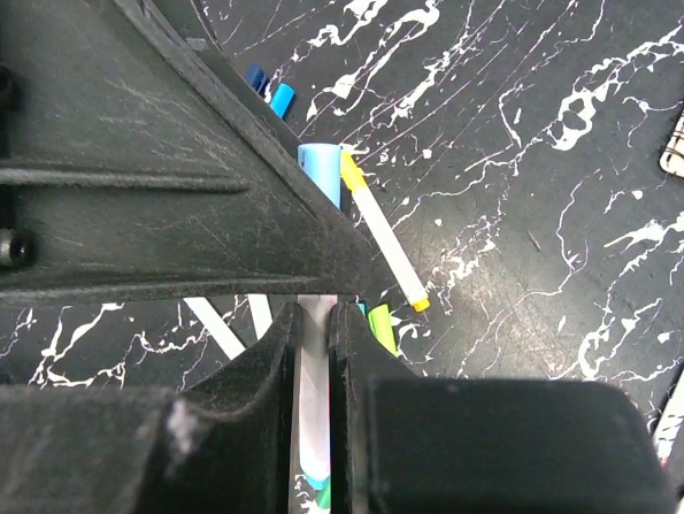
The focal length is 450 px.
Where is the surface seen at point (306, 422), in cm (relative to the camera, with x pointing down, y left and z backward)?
(5.1, 1.1, -13.9)

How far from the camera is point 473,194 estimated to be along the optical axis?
304 millimetres

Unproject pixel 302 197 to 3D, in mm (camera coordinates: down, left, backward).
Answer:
(-13, 8, -97)

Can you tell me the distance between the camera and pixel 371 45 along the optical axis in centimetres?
32.8

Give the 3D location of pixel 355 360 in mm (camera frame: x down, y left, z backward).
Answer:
(21, -3, -93)

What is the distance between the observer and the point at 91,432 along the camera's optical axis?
0.032m

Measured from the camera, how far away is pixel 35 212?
92 millimetres

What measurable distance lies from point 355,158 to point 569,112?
0.145 m

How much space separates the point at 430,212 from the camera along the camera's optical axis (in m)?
0.309

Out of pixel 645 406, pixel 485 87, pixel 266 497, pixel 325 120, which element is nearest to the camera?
pixel 266 497

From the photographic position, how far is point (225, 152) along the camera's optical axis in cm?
9.3

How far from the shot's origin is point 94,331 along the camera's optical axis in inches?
13.95

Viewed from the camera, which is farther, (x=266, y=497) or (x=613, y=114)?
(x=613, y=114)

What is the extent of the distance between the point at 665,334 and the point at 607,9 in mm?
214

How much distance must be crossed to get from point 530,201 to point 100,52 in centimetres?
27.1

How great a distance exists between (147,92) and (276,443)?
0.069 metres

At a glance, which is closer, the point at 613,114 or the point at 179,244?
the point at 179,244

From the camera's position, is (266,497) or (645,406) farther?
(645,406)

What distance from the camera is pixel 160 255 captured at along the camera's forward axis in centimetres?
9.8

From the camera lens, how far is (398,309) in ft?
1.010

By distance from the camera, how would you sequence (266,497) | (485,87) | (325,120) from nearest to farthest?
(266,497), (485,87), (325,120)

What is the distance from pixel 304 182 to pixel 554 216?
24.5 centimetres

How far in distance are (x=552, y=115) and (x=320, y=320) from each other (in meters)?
0.245
